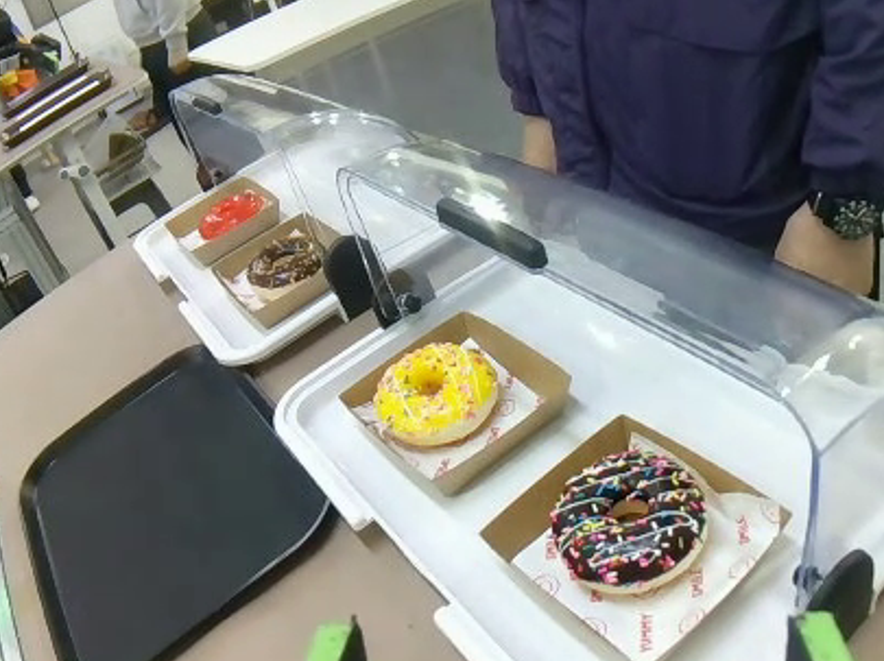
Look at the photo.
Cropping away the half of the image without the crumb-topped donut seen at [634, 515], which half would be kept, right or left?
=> Right
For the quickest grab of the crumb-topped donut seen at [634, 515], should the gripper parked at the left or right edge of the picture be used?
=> Right
